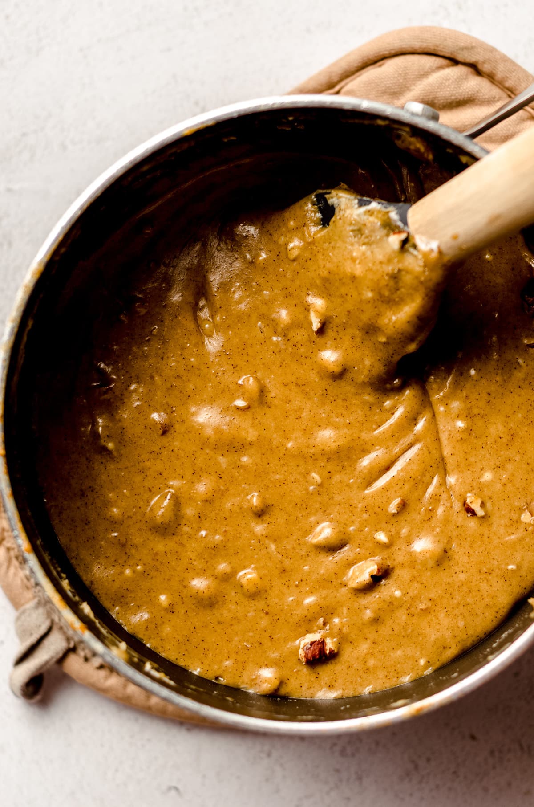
### Say the depth of the fabric loop on pot holder at (35, 649). Tell me briefly.
38.9 centimeters from the camera.

### Estimate how far from the lens pixel (266, 215) is. Tell me briefly.
Roughly 35.8 centimeters from the viewpoint.

### Find the distance between pixel (18, 101) and the camera. Tell me briefly.
Estimated at 39.4 centimeters.

### does pixel (444, 96) exceed 30 centimeters in distance from the camera
True or false?
True.

### Length of the straight line joining the fabric loop on pot holder at (35, 649) and pixel (18, 101)? Tell me briefly.
That's roughly 20.1 centimeters.

### Can you tell how far pixel (35, 151) is from the camera? Tell me briefly.
Looks like 39.5 centimeters.

